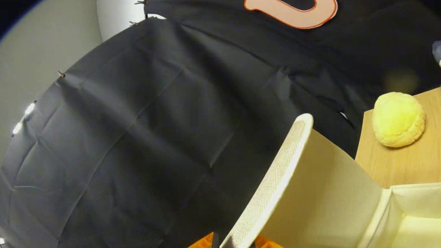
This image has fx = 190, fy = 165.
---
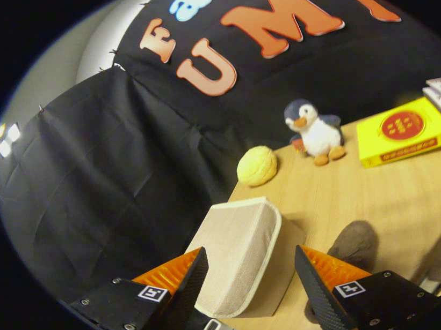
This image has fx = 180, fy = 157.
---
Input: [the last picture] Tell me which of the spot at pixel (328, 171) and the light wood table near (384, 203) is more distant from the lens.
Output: The farther one is the spot at pixel (328, 171).
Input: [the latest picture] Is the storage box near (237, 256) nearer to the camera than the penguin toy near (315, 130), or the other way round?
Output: The storage box is in front.
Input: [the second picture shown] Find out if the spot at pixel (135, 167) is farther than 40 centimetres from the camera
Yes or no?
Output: yes
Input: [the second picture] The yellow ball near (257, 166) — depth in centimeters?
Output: Somewhere near 61.0 centimetres.
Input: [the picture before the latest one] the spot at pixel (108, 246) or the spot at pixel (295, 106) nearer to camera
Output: The nearer one is the spot at pixel (108, 246).
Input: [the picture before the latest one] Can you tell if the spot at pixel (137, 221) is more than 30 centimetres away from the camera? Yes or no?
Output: yes
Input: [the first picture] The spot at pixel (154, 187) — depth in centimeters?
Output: Depth: 61.1 centimetres.
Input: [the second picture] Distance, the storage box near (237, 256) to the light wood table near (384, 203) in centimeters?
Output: I get 32.9 centimetres.
